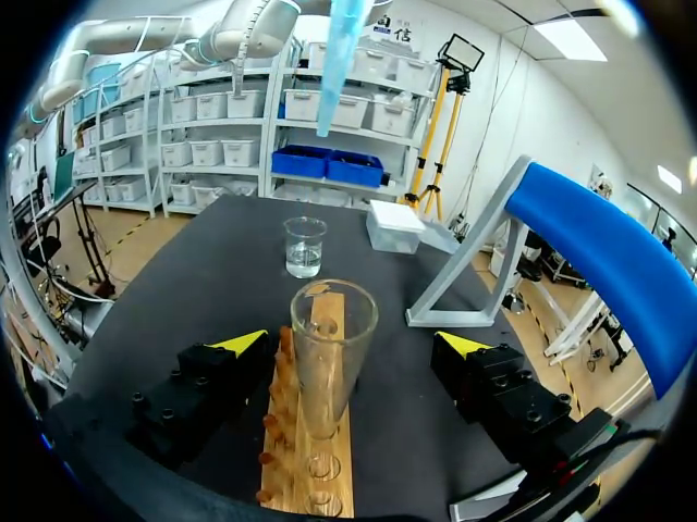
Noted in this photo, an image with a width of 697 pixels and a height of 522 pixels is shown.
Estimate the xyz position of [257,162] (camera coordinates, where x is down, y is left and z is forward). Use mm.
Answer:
(-802, 838, 1777)

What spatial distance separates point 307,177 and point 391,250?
133.6cm

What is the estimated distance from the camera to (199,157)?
1.52m

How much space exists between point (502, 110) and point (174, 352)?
117.57 inches

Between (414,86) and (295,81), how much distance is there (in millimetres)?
1046

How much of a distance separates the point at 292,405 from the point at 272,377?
0.147 ft

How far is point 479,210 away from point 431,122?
152.9 cm

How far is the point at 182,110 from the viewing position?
1285mm

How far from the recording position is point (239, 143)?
58.83 inches

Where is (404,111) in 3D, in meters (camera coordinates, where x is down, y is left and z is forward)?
(-0.996, -0.357, 1.355)

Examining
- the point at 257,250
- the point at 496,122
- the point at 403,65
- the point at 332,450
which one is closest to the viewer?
the point at 332,450

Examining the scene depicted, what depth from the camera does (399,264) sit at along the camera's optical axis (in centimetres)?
45.1

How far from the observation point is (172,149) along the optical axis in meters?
1.40

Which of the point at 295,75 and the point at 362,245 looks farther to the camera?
the point at 295,75

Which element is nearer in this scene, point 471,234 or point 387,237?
point 471,234

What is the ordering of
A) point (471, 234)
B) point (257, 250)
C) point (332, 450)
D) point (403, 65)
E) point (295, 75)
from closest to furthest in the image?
1. point (332, 450)
2. point (471, 234)
3. point (257, 250)
4. point (403, 65)
5. point (295, 75)

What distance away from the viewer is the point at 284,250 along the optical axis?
42.5 cm

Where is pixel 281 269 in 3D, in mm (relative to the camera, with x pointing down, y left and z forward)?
(26, 123, 380)

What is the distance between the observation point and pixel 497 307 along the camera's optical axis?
315 millimetres

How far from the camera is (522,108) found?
1.71 m

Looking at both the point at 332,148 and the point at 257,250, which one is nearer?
the point at 257,250

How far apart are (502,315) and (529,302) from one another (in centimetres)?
201.1

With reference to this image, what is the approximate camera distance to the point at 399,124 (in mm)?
1433
